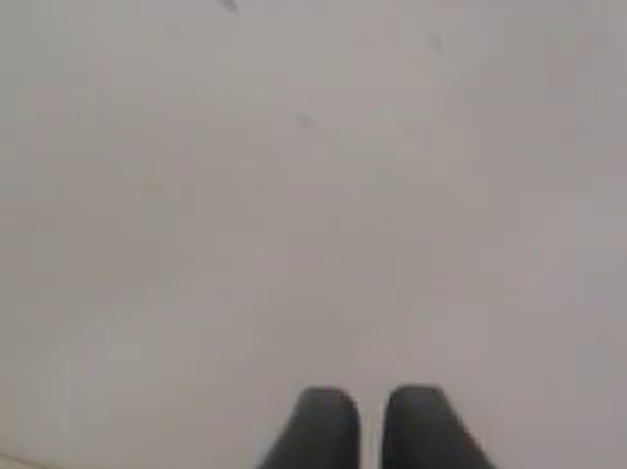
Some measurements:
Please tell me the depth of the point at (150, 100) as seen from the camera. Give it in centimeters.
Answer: around 48.1 cm
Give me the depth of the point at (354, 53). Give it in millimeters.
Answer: around 468 mm
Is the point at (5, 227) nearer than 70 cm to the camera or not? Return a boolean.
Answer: true
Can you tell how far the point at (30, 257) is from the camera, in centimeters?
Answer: around 53.9 cm
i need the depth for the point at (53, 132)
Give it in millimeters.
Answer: around 491 mm
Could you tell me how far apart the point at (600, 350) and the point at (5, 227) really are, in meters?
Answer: around 0.308 m
